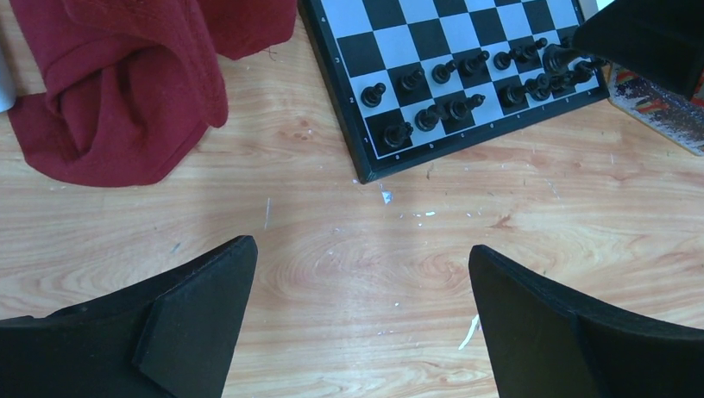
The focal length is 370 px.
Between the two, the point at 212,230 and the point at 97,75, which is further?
the point at 212,230

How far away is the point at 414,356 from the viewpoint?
0.294m

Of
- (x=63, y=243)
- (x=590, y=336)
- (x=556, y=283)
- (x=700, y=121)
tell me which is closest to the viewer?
(x=590, y=336)

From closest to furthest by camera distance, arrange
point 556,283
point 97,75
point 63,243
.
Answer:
point 556,283, point 97,75, point 63,243

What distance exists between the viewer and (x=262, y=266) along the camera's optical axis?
26.6cm

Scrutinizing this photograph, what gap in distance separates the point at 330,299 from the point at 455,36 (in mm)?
239

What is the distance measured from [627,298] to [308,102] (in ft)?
1.228

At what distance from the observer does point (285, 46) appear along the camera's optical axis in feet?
0.934

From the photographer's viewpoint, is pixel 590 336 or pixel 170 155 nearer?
pixel 590 336

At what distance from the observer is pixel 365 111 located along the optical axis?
0.282 metres

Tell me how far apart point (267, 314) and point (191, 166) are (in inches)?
4.54

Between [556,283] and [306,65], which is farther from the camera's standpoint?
[306,65]

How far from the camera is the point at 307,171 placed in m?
0.281

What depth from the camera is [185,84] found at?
0.773 feet

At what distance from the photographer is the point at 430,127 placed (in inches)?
11.41

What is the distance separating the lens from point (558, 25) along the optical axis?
1.156 ft

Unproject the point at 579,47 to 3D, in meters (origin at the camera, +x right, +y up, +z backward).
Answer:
(0.142, 0.094, -0.227)

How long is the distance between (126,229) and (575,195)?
15.22 inches

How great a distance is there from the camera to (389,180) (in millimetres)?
302

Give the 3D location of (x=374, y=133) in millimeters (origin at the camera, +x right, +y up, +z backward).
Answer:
(17, 49, -283)

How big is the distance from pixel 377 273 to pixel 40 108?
243 mm

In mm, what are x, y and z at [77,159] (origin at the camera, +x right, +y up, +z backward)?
(-154, 22, -212)

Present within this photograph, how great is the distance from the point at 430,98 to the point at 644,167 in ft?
0.920
